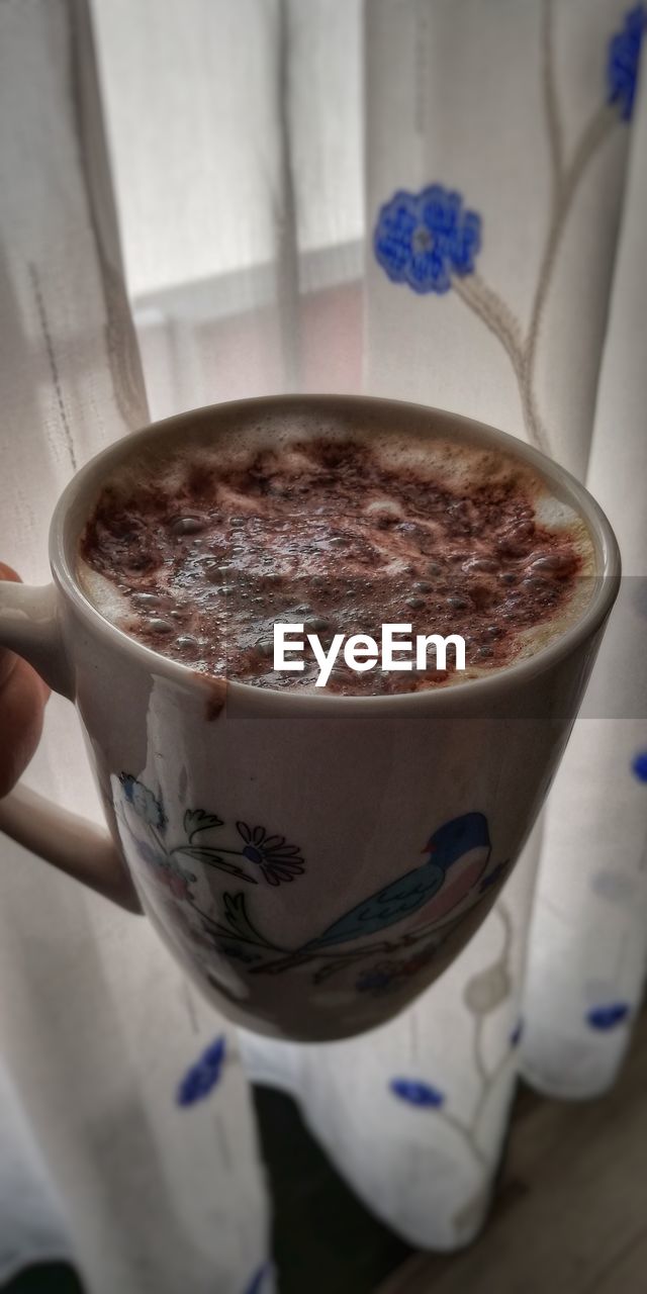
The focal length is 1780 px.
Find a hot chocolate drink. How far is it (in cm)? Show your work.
Position in the image: (336, 553)
Edge pixels: (83, 549), (591, 560)
Apparent size = √((591 − 83)² + (560 − 549)²) = 508 px
Real size ≈ 8.1 cm
Distance = focal length × real size / apparent size = 1780 × 8.1 / 508 = 28.4 cm
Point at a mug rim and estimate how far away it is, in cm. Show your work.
Position in the image: (321, 697)
Edge pixels: (50, 534), (616, 576)
Apparent size = √((616 − 50)² + (576 − 534)²) = 568 px
Real size ≈ 8.5 cm
Distance = focal length × real size / apparent size = 1780 × 8.5 / 568 = 26.6 cm
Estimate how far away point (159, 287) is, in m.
0.350
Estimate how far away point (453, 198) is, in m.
0.352
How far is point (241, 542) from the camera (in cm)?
28.7
